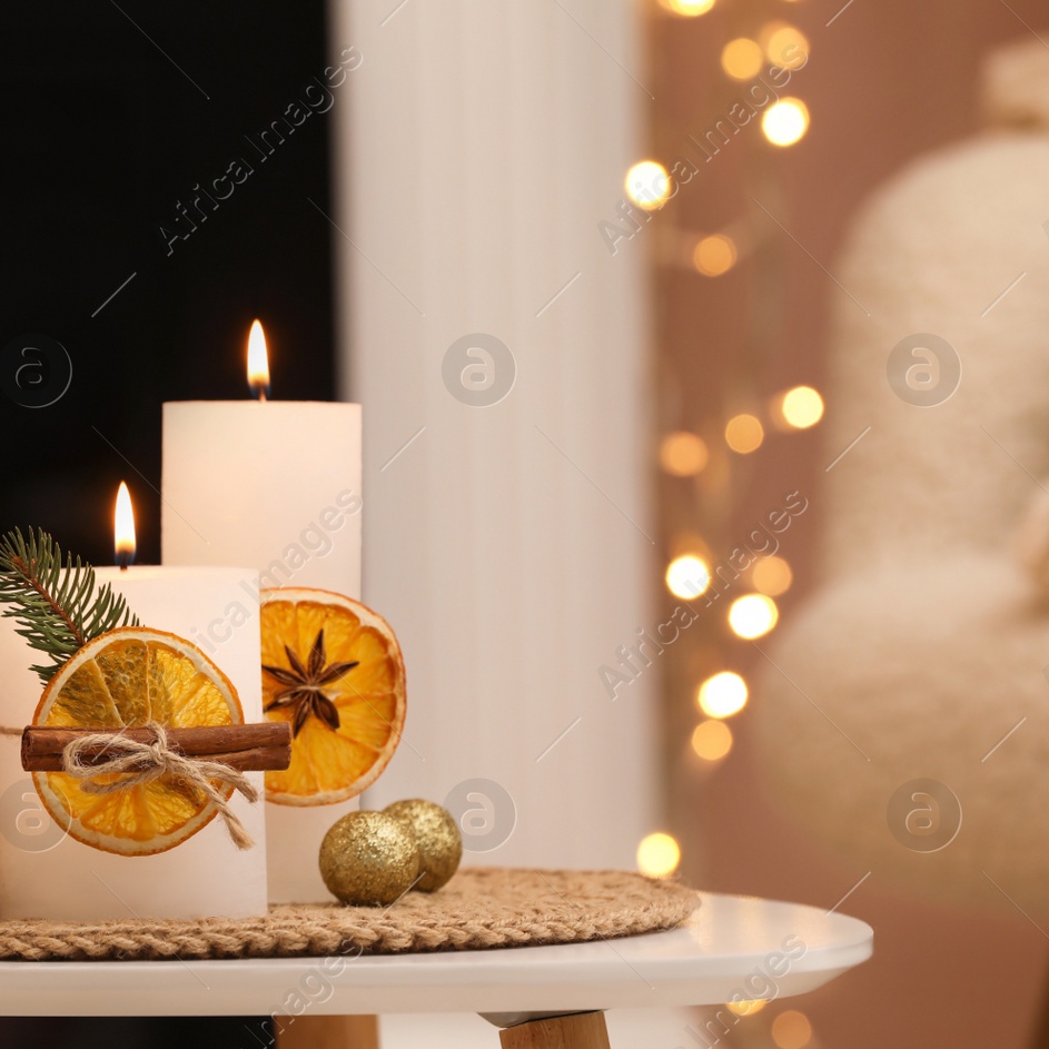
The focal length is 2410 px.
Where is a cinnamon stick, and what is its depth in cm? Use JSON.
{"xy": [182, 739], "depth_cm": 77.0}
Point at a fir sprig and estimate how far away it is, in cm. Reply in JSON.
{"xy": [51, 596], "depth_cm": 80.1}
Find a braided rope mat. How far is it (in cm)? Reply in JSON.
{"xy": [195, 940], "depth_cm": 73.7}
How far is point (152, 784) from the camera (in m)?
0.775
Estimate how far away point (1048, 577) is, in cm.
116.4
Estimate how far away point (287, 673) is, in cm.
87.2
